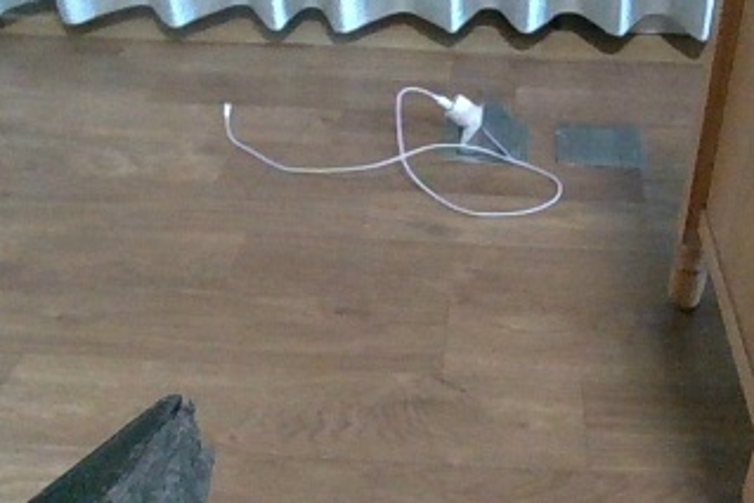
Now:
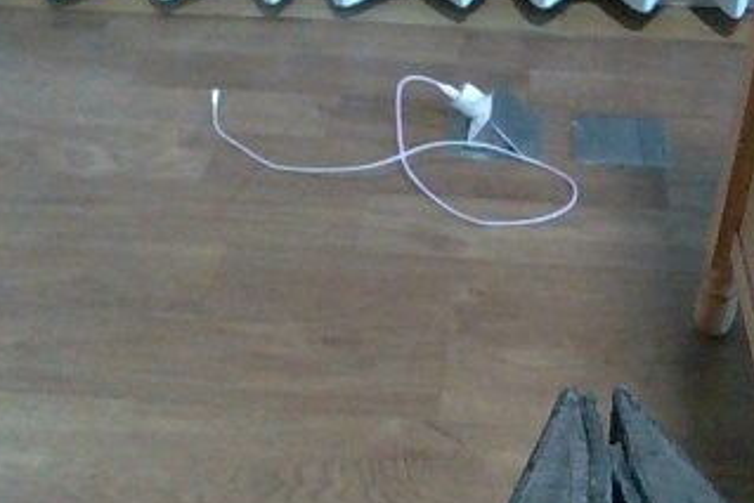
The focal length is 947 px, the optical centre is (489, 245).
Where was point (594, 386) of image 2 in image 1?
[582, 345]
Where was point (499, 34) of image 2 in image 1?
[486, 57]
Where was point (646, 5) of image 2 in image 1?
[620, 31]
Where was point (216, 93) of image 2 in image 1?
[227, 107]
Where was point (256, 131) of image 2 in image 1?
[266, 139]
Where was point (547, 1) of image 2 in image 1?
[529, 27]
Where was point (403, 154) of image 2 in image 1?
[403, 155]
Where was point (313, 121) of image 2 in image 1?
[317, 130]
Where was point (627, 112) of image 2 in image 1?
[606, 123]
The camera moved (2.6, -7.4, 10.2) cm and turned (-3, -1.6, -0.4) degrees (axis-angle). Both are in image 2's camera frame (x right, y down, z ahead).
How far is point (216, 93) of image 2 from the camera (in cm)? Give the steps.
Match in image 1: (227, 107)
Lens distortion: small
With the camera's turn undone = (227, 107) rotated by (3, 1.6, 0.4) degrees = (254, 55)
Disparity in x = 254 - 216 = 38 px
Pixels from centre = 254 - 489 = -235 px
Depth = (focal length * move right - pixels from centre * move ahead) / disparity = (947 * 2.6 - (-235) * 10.2) / 38 = (2462.2 - (-2397)) / 38 = 4859.2 / 38 = 127.9 cm
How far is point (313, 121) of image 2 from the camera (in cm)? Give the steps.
Match in image 1: (317, 130)
Lens distortion: small
With the camera's turn undone = (317, 130) rotated by (3, 1.6, 0.4) degrees = (344, 79)
Disparity in y = 79 - 121 = -42 px
Pixels from centre = 79 - 245 = -166 px
Depth = (focal length * move down - pixels from centre * move ahead) / disparity = (947 * (-7.4) - (-166) * 10.2) / (-42) = (-7007.8 - (-1693.2)) / (-42) = -5314.6 / (-42) = 126.5 cm
